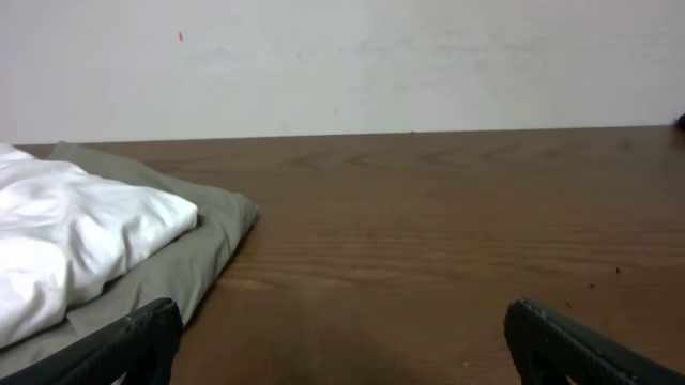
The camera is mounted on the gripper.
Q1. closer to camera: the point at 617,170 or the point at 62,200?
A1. the point at 62,200

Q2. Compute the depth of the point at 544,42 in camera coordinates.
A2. approx. 55 cm

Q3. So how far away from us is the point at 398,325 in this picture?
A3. approx. 28 cm

